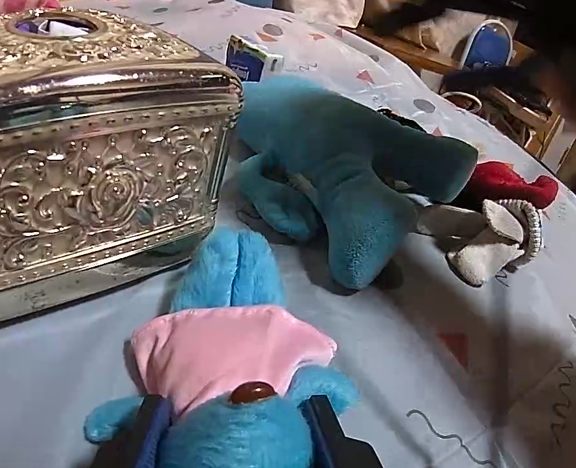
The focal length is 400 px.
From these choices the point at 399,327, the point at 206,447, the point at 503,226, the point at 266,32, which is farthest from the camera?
the point at 266,32

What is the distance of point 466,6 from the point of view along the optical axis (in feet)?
0.534

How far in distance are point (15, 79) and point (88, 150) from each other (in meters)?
0.035

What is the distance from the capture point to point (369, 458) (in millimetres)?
81

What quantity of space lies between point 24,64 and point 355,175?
0.588ft

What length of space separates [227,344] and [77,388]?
0.195ft

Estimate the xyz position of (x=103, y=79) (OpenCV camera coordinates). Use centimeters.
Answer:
(-5.5, -5.1, 11.1)

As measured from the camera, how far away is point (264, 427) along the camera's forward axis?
3.45 inches

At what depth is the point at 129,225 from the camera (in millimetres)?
148

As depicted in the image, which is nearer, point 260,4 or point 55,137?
point 55,137

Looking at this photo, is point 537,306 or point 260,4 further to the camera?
point 260,4

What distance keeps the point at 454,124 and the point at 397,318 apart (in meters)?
0.439

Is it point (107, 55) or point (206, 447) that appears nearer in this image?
point (206, 447)

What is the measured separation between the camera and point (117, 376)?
13.3cm

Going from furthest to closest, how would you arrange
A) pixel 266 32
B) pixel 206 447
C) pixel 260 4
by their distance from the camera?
pixel 260 4, pixel 266 32, pixel 206 447

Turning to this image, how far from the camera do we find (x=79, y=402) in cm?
11.9

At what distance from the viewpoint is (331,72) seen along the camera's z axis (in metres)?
0.528

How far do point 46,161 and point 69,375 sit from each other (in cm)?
7.9

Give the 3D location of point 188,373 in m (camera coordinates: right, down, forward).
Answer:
(-0.031, 0.044, 0.119)

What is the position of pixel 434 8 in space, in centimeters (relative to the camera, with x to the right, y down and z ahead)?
(7.9, -12.0, 17.6)

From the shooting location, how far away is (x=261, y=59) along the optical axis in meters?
0.378

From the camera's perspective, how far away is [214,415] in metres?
0.092

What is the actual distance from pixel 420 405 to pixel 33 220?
0.174 meters
